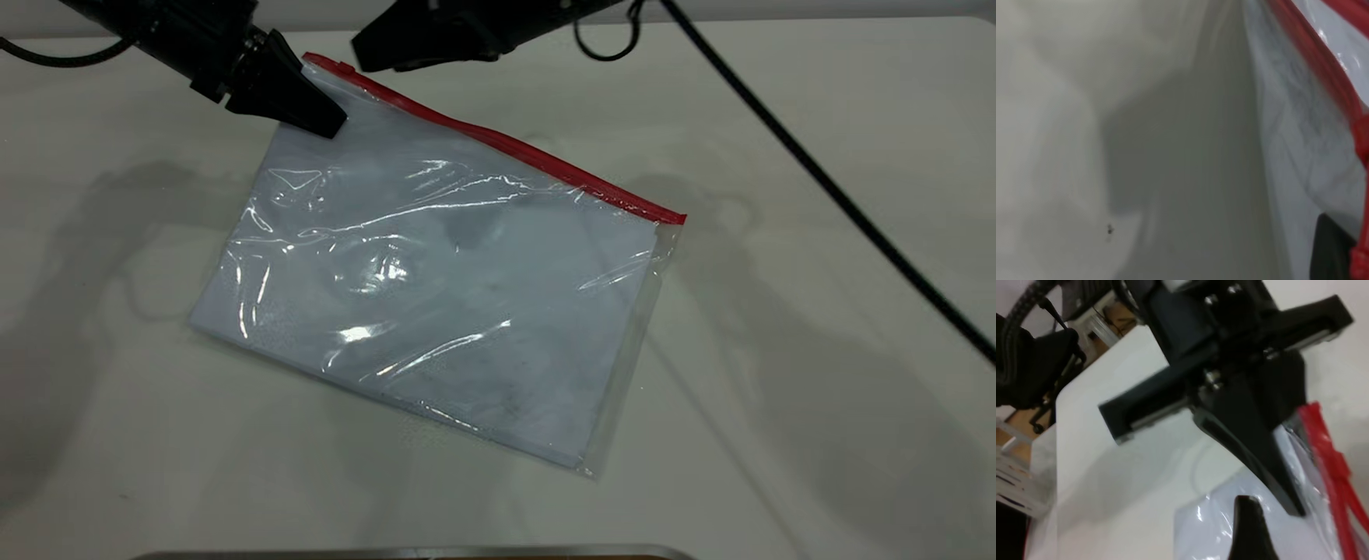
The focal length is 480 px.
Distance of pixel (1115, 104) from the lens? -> Roughly 254 millimetres from the viewpoint.
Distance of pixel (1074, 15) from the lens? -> Roughly 268 millimetres from the viewpoint.
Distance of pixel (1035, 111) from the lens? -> Roughly 236 millimetres from the viewpoint.
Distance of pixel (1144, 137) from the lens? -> Roughly 252 millimetres from the viewpoint.
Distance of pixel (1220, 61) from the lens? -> Roughly 292 millimetres from the viewpoint.
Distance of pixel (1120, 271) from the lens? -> Roughly 218 millimetres from the viewpoint.
